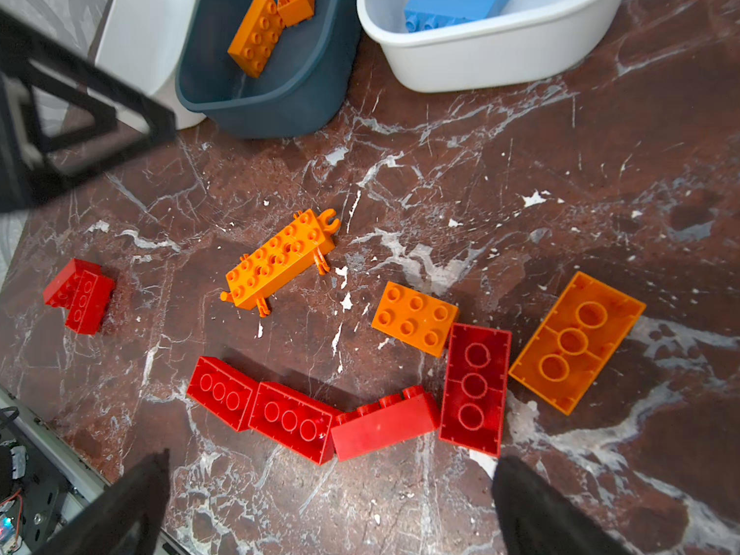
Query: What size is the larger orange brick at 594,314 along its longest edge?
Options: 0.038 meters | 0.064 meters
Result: 0.064 meters
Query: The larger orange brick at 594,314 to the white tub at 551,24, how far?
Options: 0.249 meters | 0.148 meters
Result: 0.148 meters
